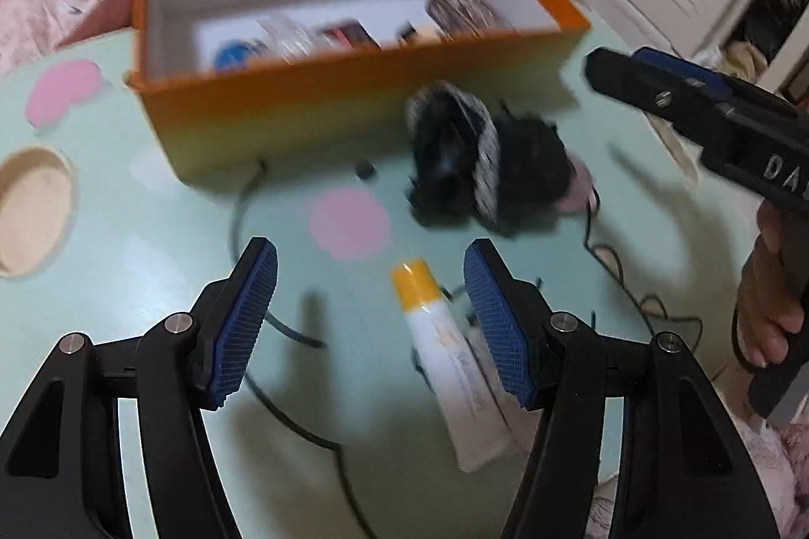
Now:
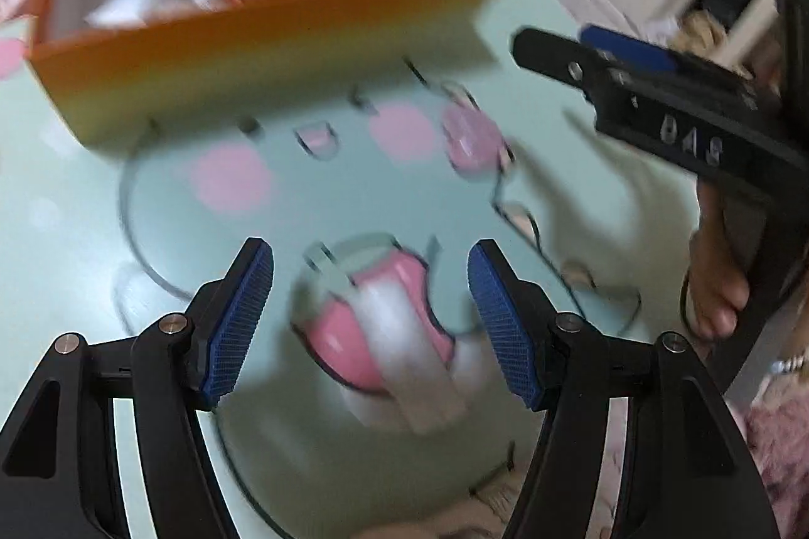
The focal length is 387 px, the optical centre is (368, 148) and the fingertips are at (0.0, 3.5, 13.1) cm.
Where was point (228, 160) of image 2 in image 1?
[345, 204]
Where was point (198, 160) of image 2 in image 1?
[314, 203]
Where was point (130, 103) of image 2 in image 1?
[237, 141]
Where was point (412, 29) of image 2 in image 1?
[506, 77]
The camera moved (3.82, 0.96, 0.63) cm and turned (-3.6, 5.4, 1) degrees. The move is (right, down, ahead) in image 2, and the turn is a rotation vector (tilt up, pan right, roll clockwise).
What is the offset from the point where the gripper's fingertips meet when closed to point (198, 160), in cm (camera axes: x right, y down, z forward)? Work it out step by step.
In image 1: (314, 203)
Lens distortion: too large to triangulate
Estimated depth ~ 17.2 cm
Right of the camera ~ -8.1 cm
Down from the camera ~ 0.6 cm
From the fingertips = (right, down, depth) - fingertips = (-8.1, 0.6, 17.2) - (0.0, 3.5, 13.1) = (-8.1, -2.9, 4.1) cm
If I closed now, would that point be between the fingertips? no
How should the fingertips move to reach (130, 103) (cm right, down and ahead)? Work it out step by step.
In image 1: (237, 141)
Lens distortion: too large to triangulate
Estimated depth ~ 15.4 cm
Right of the camera ~ -11.0 cm
Down from the camera ~ -2.1 cm
From the fingertips = (right, down, depth) - fingertips = (-11.0, -2.1, 15.4) - (0.0, 3.5, 13.1) = (-11.0, -5.6, 2.3) cm
If I closed now, would that point be between the fingertips? no
